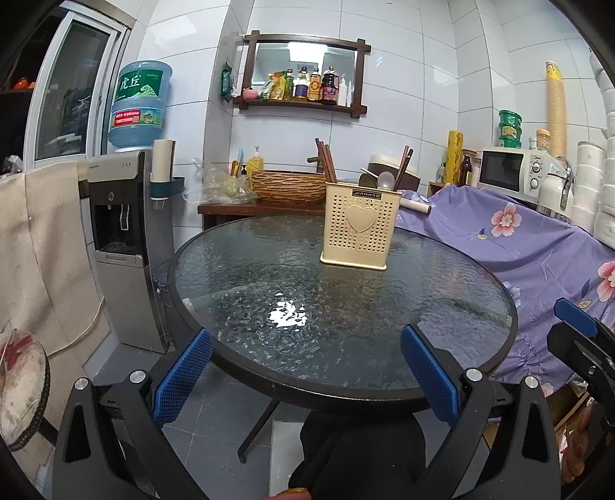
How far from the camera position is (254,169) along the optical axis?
1.245m

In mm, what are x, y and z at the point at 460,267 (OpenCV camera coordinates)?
(396, 21, 516)

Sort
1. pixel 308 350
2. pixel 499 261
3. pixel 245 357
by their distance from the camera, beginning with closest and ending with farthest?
1. pixel 245 357
2. pixel 308 350
3. pixel 499 261

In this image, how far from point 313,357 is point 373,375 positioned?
66mm

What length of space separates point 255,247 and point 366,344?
0.345 m

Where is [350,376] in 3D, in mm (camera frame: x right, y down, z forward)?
(43, 117, 211)

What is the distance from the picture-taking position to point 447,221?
89.2 cm

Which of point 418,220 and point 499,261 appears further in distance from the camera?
point 418,220

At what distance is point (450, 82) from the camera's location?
42.37 inches

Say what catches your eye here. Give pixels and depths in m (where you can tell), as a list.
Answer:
- microwave (507, 173)
- woven basin (288, 187): 0.954 m
- purple floral cloth (519, 246)
- water dispenser (119, 239)
- round glass table (269, 269)
- cream perforated utensil holder (359, 227): 0.428 m

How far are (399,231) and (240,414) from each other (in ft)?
3.022

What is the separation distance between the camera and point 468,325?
0.292 metres

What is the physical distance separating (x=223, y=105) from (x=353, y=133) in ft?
2.514

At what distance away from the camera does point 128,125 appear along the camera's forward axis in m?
0.609

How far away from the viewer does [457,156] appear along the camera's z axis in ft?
3.661

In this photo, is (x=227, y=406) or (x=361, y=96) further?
(x=361, y=96)

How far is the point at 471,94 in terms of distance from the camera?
3.191 ft

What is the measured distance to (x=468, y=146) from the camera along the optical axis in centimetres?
112.9
